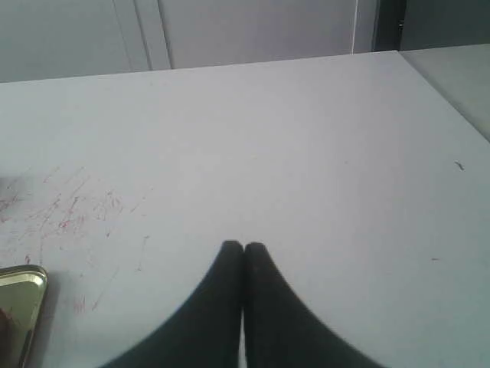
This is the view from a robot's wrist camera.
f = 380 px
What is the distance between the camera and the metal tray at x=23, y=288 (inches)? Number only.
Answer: 12.5
